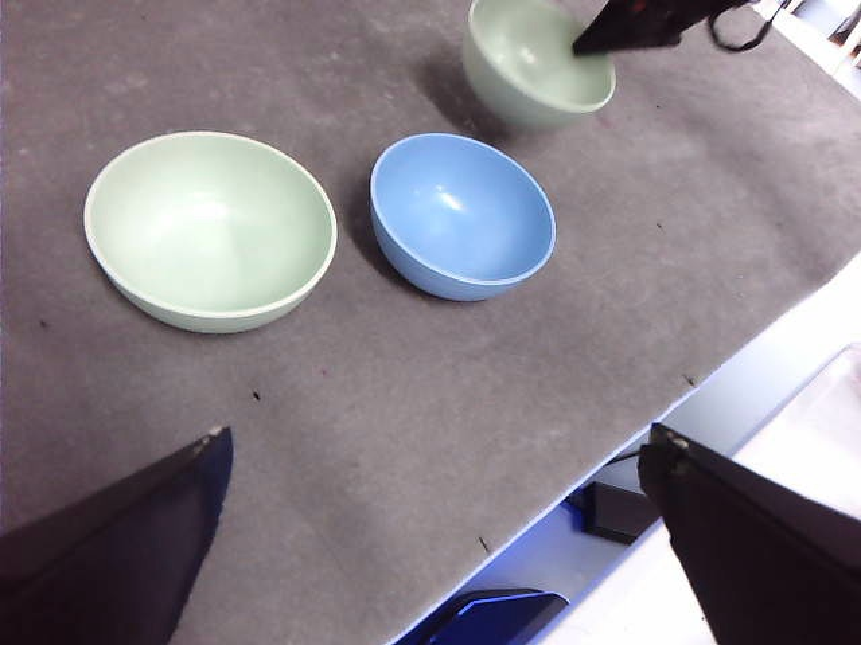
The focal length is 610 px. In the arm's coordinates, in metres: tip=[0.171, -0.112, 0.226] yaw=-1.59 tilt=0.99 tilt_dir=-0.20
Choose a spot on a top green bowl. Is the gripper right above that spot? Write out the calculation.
Top green bowl: pixel (207, 225)
Going straight down, the gripper lands at: (322, 622)
Gap right in the picture: about -0.104 m
Gap up in the picture: about 0.234 m
Picture right, in the arm's axes = (cos(yaw), sin(yaw)) = (cos(-1.59), sin(-1.59)) = (-0.019, -1.000)
Picture up, in the arm's axes = (-sin(yaw), cos(yaw)) = (1.000, -0.019)
Move = gap right * picture right + gap up * picture up = -0.104 * (-0.019, -1.000) + 0.234 * (1.000, -0.019) = (0.236, 0.100) m
New position = tip + move = (0.171, -0.112) + (0.236, 0.100) = (0.407, -0.012) m
Length of the move = sqrt(0.236^2 + 0.100^2) = 0.256 m
Lined up (within 0.02 m)? 0.256 >= 0.02, so no
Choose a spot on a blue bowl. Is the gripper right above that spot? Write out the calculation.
Blue bowl: pixel (464, 227)
Going straight down, the gripper lands at: (322, 622)
Gap right in the picture: about 0.080 m
Gap up in the picture: about 0.284 m
Picture right, in the arm's axes = (cos(yaw), sin(yaw)) = (cos(-1.59), sin(-1.59)) = (-0.019, -1.000)
Picture up, in the arm's axes = (-sin(yaw), cos(yaw)) = (1.000, -0.019)
Move = gap right * picture right + gap up * picture up = 0.080 * (-0.019, -1.000) + 0.284 * (1.000, -0.019) = (0.282, -0.085) m
New position = tip + move = (0.171, -0.112) + (0.282, -0.085) = (0.453, -0.197) m
Length of the move = sqrt(0.282^2 + (-0.085)^2) = 0.295 m
Lined up (within 0.02 m)? 0.295 >= 0.02, so no
